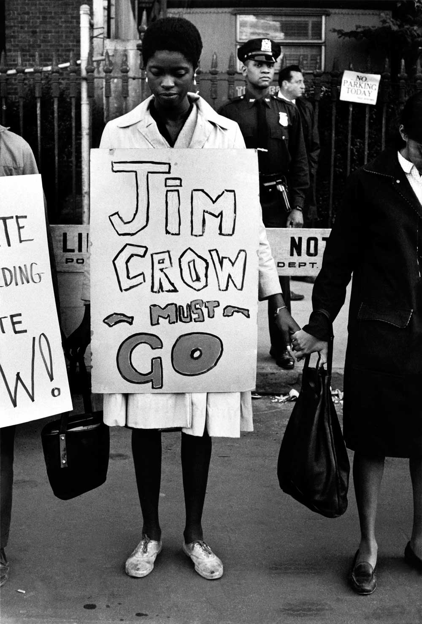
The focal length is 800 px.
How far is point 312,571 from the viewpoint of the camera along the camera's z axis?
3.13 meters

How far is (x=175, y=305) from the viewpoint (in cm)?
295

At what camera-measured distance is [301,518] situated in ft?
12.0

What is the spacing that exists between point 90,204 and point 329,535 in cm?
175

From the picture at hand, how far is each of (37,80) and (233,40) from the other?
22.1 feet

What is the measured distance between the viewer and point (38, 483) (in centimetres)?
400

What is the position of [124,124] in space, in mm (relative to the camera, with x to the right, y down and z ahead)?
(-314, -684, 2914)

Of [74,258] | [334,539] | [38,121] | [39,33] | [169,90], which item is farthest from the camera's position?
[39,33]

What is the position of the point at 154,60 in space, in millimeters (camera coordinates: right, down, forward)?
(-196, -879, 2787)

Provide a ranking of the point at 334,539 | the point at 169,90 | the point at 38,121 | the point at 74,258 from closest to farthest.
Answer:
the point at 169,90 < the point at 334,539 < the point at 74,258 < the point at 38,121

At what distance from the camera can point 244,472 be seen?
4.18m

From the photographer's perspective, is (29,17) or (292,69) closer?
(292,69)

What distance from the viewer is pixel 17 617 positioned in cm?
279

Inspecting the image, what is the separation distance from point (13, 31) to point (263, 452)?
10.3 meters

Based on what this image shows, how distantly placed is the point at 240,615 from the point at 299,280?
6592 mm

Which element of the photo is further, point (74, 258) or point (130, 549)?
point (74, 258)

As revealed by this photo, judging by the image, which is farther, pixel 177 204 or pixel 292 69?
pixel 292 69

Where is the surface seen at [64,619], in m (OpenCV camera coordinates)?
(-0.51, 1.07, 2.78)

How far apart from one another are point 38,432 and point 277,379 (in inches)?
65.5

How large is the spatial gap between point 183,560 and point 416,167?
69.7 inches

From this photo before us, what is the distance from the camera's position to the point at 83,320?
120 inches

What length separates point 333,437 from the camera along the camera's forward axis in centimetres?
301

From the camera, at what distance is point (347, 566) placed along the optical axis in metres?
3.18
